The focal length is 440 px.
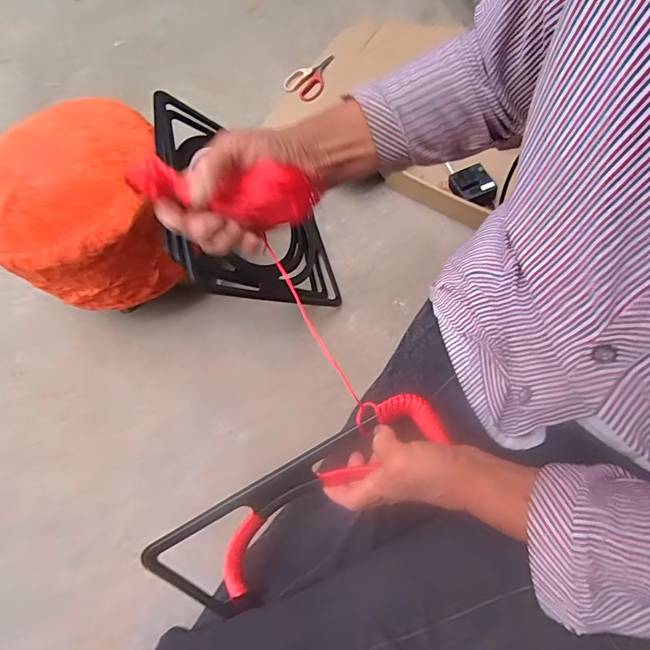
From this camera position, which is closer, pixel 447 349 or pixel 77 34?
pixel 447 349

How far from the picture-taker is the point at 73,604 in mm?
745

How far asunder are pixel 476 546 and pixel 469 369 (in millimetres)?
153

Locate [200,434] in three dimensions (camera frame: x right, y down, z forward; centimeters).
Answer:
(-21.8, 19.1, 79.4)

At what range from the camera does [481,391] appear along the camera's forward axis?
0.397m

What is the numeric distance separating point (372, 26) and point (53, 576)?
50.36 inches

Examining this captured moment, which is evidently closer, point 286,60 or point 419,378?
point 419,378

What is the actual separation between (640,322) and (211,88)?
1118 mm

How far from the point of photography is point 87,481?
79.7cm

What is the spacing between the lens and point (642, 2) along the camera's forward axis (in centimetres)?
29.0

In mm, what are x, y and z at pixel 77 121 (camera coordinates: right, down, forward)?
(-374, -310, 671)

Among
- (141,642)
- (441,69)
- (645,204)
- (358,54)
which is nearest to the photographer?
(645,204)

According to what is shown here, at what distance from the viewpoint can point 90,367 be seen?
33.94 inches

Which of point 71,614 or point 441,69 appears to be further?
point 71,614

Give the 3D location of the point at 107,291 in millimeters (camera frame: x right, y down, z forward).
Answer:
(-339, -55, 705)

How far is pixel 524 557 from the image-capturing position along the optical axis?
1.166 ft

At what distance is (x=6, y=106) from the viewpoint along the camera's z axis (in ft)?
3.430

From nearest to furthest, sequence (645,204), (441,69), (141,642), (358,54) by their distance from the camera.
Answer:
(645,204) → (441,69) → (141,642) → (358,54)

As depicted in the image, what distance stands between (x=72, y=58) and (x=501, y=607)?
4.332ft

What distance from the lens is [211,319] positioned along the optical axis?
86.0 cm

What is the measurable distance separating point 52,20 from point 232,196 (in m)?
1.089

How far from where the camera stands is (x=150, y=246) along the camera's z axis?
67.9 centimetres

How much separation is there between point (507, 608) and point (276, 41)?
3.892 feet
